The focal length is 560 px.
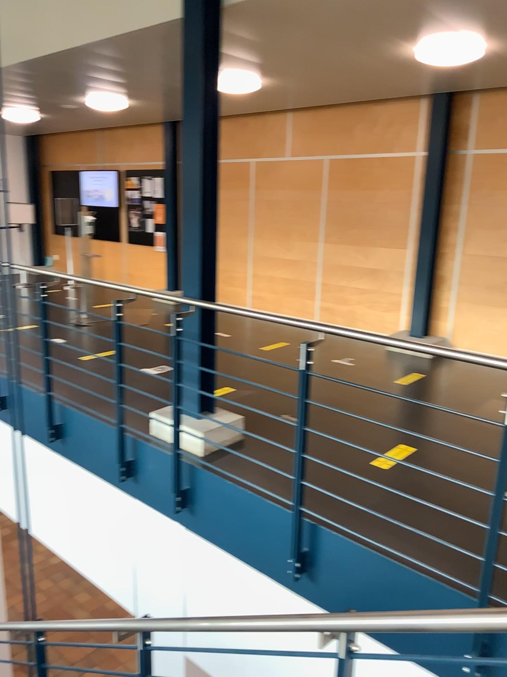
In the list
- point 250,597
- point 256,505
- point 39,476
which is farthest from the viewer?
point 39,476

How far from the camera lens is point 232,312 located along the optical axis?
3.04m

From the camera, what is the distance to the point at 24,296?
2.60m

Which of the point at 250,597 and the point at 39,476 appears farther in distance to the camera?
the point at 39,476

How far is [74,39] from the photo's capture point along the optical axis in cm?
385

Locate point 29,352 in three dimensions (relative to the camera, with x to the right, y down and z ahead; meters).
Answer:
(-1.08, 0.10, 2.70)

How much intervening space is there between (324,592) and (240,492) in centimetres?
66

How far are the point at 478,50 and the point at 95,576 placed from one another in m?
4.65

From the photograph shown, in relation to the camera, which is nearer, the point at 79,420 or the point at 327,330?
the point at 327,330

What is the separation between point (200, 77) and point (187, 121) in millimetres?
262

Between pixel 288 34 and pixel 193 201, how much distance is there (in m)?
1.26

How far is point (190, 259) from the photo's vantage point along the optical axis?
11.2 feet

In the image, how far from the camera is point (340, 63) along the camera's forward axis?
4.20m

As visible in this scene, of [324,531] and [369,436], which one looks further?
[369,436]

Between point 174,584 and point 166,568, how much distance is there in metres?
0.11

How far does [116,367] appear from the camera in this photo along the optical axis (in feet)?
11.8

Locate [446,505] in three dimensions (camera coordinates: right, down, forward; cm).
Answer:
(98, 88, 284)

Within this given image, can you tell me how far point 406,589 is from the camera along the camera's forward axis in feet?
8.08

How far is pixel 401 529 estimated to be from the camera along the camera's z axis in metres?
2.67

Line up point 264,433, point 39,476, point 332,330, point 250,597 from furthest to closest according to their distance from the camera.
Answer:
point 39,476 → point 264,433 → point 250,597 → point 332,330

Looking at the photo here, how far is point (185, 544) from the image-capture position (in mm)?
3461

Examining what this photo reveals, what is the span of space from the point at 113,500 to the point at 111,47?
10.9ft

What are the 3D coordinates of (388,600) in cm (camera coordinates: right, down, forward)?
(60, 120, 250)
